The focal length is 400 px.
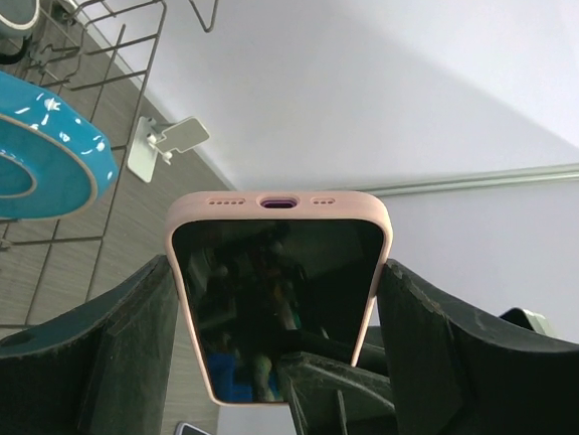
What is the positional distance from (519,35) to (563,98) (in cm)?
20.4

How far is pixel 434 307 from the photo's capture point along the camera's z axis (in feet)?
0.305

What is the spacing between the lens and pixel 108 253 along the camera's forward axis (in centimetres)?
61.5

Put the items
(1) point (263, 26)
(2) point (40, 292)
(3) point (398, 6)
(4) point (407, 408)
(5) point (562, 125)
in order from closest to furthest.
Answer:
(4) point (407, 408) → (2) point (40, 292) → (3) point (398, 6) → (1) point (263, 26) → (5) point (562, 125)

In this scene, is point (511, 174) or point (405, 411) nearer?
point (405, 411)

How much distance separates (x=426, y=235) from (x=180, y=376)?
65.6cm

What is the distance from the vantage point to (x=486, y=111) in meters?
0.779

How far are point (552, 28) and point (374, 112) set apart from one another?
319 millimetres

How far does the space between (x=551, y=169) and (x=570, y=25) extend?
1.405 feet

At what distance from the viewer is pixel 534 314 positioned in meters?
0.245

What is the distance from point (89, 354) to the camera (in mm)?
75

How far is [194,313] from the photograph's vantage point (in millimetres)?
151

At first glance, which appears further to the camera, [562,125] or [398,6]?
[562,125]

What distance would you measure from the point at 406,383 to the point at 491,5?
2.117 ft

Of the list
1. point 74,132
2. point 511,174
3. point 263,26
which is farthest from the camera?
point 511,174

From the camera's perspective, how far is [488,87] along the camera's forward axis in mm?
721

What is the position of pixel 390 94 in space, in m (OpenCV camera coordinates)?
(0.194, -0.237, 0.757)

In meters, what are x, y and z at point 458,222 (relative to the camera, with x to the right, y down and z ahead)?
(0.421, 0.011, 0.978)

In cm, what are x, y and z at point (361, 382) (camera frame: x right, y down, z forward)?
(3.4, 7.9, 18.8)

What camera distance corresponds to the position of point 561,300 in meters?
0.840

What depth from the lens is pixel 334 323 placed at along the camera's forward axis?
15.9 centimetres

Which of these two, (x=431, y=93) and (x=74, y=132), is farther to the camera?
(x=431, y=93)

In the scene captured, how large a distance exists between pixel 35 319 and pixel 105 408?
501mm
